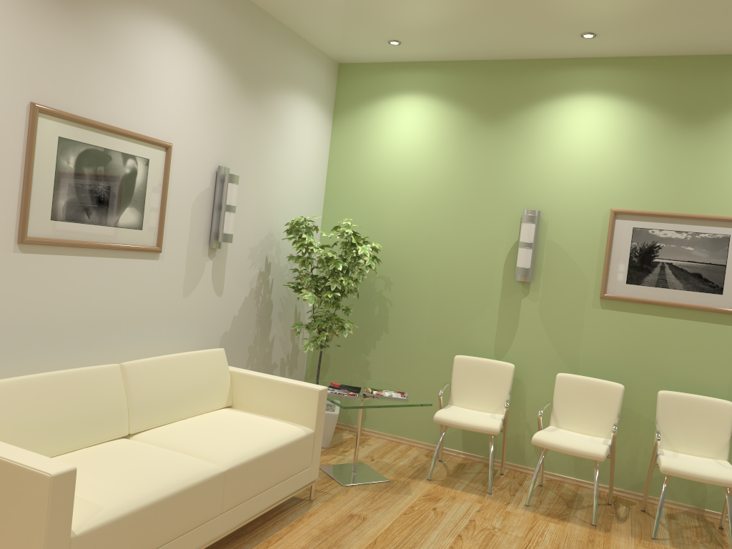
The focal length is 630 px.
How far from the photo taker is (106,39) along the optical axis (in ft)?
11.4

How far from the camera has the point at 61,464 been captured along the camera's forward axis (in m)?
2.30

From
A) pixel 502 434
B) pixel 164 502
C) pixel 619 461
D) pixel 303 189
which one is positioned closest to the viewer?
pixel 164 502

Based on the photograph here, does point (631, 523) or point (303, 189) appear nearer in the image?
point (631, 523)

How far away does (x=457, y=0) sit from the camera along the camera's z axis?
4.18 metres

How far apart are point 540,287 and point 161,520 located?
343cm

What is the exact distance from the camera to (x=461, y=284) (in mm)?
5384

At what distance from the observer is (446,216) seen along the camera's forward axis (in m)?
5.45

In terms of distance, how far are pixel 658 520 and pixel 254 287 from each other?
10.8ft

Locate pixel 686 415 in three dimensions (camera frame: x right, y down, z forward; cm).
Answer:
(228, 100, 450)

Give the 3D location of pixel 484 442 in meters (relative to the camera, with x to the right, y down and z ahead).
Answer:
(0.99, 1.40, 5.28)

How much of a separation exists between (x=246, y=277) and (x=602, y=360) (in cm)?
284

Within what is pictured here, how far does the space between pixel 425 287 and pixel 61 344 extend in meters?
3.02

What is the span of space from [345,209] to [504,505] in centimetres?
287

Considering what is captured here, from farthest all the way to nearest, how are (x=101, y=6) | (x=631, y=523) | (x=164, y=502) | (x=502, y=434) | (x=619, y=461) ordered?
(x=502, y=434)
(x=619, y=461)
(x=631, y=523)
(x=101, y=6)
(x=164, y=502)

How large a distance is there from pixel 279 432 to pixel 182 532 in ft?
3.14

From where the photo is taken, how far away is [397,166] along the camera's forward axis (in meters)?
5.64

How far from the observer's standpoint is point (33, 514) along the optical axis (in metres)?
2.23

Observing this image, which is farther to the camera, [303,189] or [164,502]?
[303,189]

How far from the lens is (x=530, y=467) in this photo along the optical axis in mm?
5127

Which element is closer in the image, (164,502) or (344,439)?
(164,502)

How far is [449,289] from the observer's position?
542 cm

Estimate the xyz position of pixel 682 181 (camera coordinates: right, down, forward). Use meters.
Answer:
(2.35, -0.69, 4.71)
